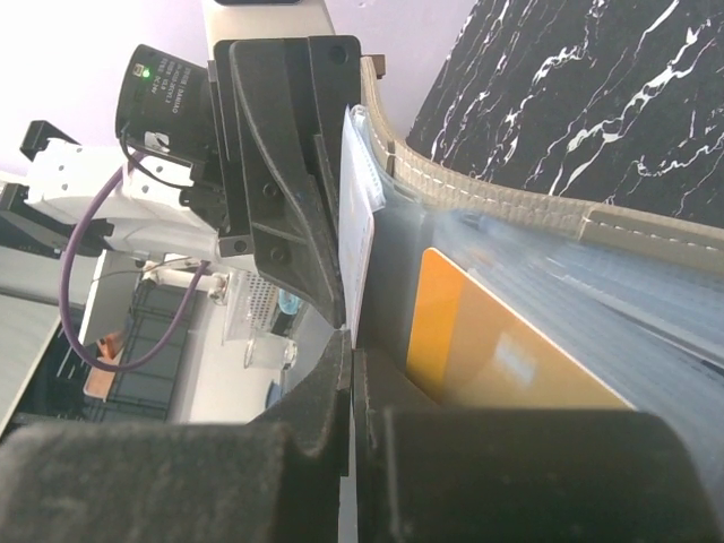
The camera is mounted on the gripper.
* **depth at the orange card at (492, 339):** 92 millimetres.
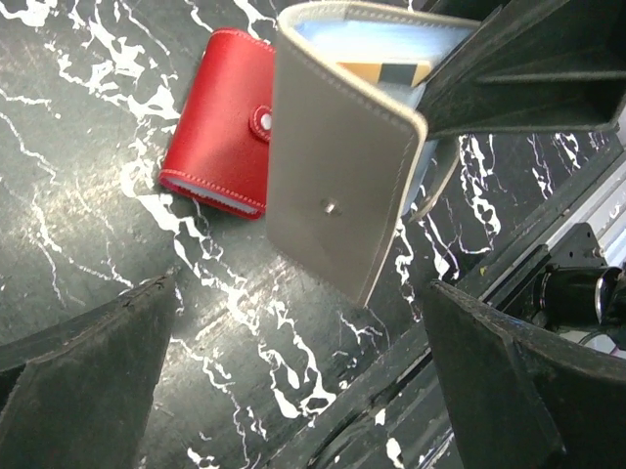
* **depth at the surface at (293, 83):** 136 millimetres.
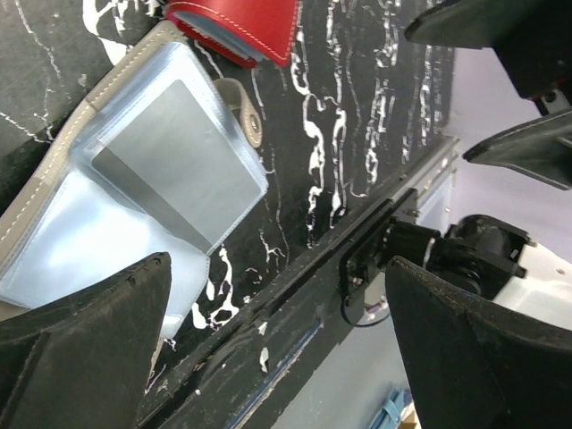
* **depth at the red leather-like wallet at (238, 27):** 185 millimetres.
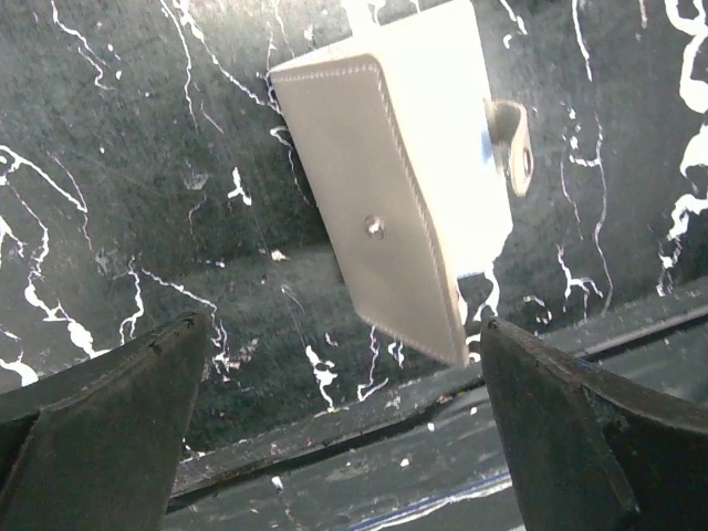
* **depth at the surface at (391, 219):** 147 millimetres.
